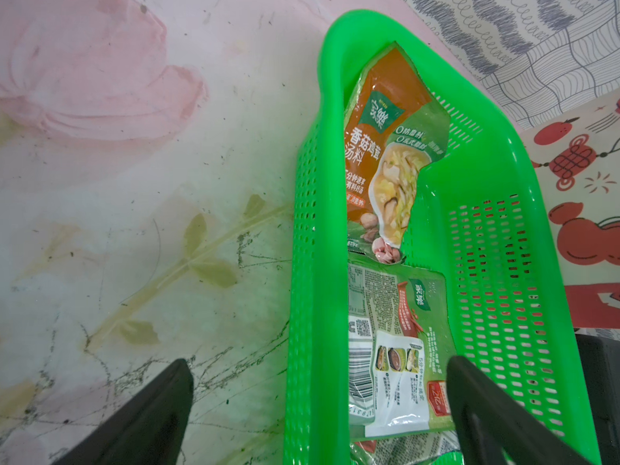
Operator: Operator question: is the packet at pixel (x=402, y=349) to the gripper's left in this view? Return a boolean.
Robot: False
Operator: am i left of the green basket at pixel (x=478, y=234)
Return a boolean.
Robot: True
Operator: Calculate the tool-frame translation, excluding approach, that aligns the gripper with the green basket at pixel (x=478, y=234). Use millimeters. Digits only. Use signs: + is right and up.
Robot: (174, -53)
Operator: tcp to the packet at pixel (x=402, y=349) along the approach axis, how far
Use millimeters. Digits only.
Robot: 90
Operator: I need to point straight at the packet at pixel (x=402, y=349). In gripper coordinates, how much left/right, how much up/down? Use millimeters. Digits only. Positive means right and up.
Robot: (68, -99)
